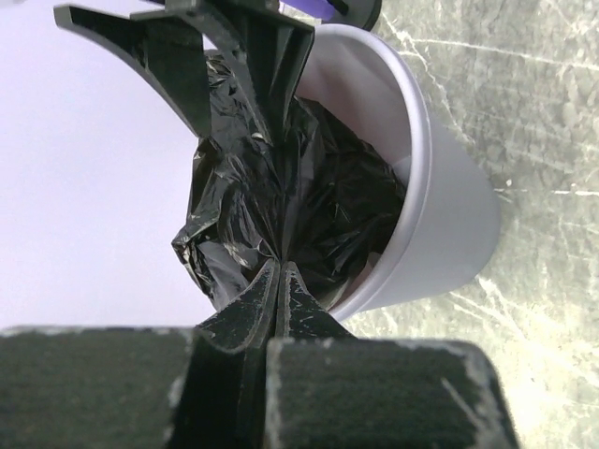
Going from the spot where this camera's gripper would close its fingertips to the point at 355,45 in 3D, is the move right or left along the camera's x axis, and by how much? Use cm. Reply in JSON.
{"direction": "right", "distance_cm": 4.8}

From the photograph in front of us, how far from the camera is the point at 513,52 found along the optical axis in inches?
17.26

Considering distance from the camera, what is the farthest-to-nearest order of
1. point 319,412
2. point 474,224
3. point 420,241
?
1. point 474,224
2. point 420,241
3. point 319,412

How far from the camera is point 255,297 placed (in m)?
0.10

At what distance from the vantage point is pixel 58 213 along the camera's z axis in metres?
0.52

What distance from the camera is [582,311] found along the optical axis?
36.4cm

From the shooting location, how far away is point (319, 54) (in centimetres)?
30.4

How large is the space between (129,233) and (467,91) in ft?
1.79

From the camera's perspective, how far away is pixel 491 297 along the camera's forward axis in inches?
16.58

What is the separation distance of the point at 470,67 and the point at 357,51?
0.28m

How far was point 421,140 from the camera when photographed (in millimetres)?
215

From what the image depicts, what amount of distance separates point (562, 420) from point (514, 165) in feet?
0.90

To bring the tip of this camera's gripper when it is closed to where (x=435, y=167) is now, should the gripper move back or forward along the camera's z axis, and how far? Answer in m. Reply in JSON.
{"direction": "forward", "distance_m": 0.079}

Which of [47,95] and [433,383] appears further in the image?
[47,95]

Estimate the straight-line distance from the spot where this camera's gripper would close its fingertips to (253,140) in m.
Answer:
0.15

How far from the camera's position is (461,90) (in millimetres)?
476

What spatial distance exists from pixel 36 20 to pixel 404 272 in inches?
22.31

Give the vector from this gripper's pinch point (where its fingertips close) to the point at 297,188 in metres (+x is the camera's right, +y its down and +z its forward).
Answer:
(0.005, -0.044, 0.108)

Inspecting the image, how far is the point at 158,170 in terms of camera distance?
0.62 meters

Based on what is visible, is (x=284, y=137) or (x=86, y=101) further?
(x=86, y=101)

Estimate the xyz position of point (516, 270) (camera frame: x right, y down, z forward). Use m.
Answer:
(0.244, 0.049, 0.408)

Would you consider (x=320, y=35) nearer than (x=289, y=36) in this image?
No

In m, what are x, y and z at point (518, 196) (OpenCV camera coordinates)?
(0.252, -0.034, 0.415)

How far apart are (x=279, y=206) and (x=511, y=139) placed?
0.33 metres

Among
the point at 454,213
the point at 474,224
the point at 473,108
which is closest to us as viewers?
the point at 454,213

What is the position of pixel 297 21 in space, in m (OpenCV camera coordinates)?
(-0.001, -0.122, 0.217)

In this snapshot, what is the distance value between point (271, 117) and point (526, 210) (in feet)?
1.07
